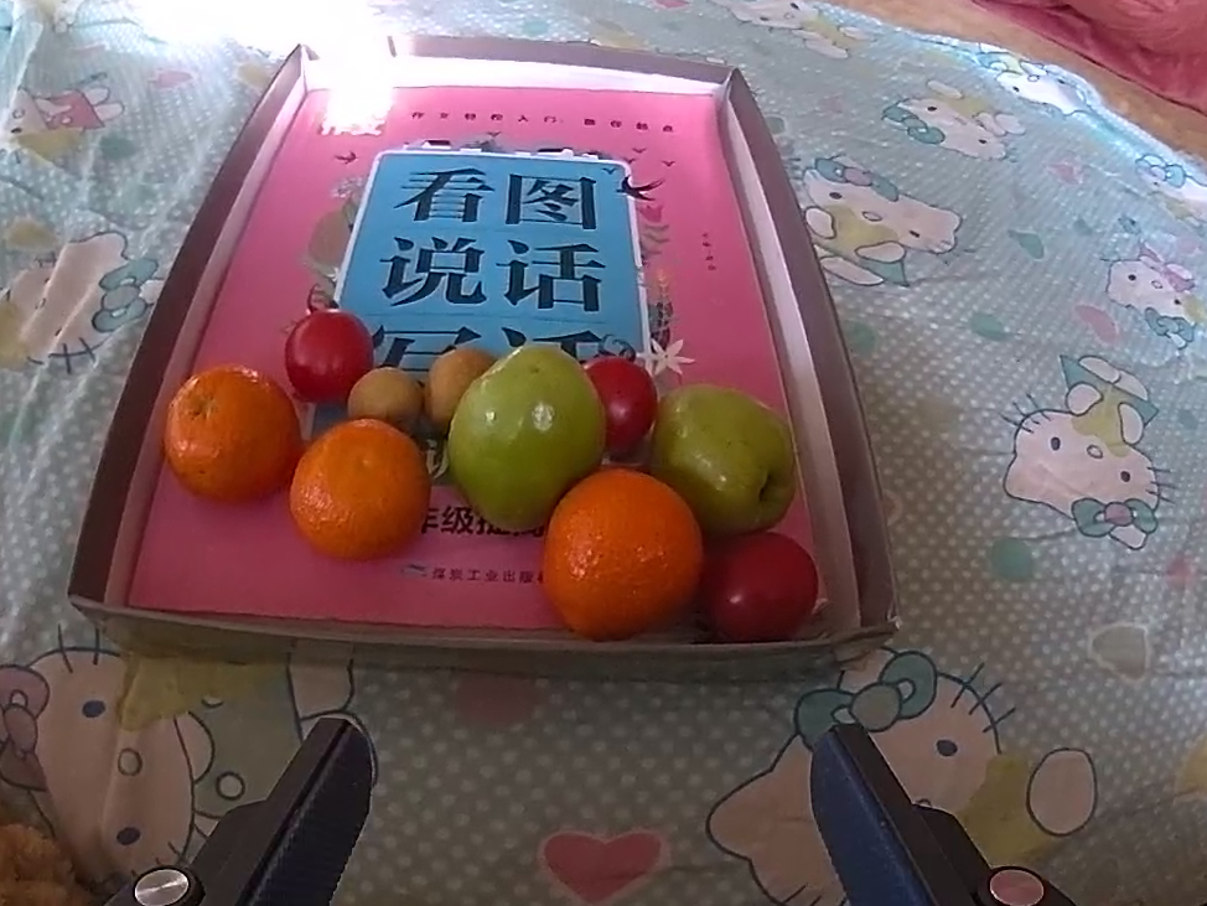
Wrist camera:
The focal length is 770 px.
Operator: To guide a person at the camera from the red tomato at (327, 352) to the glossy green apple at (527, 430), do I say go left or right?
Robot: right
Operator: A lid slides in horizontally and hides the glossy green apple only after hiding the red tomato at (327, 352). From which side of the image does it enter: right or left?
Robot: left
